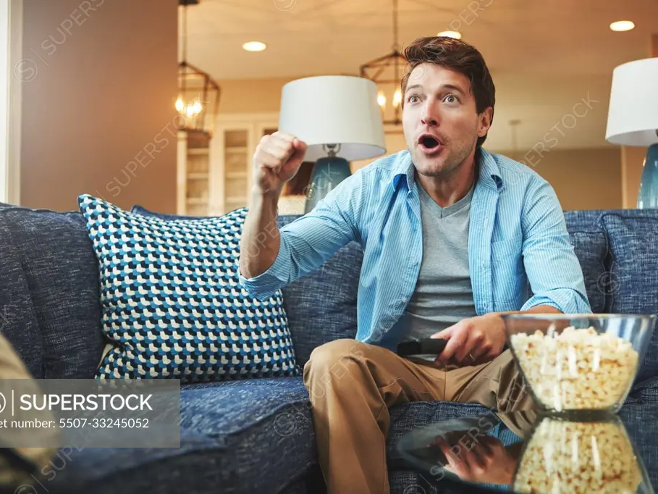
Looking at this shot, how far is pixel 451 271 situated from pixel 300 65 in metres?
5.34

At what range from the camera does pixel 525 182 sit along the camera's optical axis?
5.68 feet

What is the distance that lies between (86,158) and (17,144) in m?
0.47

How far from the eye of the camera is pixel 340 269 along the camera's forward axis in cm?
199

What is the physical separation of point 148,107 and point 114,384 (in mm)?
2219

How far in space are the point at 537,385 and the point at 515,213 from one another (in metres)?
0.76

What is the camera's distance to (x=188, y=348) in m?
1.58

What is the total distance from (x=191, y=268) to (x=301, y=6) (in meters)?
3.90

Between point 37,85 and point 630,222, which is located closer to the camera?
point 630,222

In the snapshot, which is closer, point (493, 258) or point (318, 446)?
point (318, 446)

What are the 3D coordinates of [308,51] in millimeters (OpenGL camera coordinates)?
(-173, 1671, -6241)

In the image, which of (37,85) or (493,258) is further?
(37,85)

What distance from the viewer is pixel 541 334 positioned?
38.3 inches

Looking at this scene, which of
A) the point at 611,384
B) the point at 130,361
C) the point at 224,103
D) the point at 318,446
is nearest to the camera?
the point at 611,384

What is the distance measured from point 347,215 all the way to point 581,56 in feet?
17.5

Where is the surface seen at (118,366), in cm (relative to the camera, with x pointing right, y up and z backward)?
(-44, -25, -155)

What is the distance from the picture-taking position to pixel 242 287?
1.72 metres

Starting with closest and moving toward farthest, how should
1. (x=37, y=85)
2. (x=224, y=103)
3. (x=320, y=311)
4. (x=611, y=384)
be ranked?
(x=611, y=384) < (x=320, y=311) < (x=37, y=85) < (x=224, y=103)

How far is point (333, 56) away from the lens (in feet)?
20.9

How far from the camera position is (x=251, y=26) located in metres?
5.61

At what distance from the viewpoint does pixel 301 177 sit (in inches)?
261

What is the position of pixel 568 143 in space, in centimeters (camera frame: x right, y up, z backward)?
(333, 145, -1013)

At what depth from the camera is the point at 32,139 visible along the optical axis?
2508 millimetres
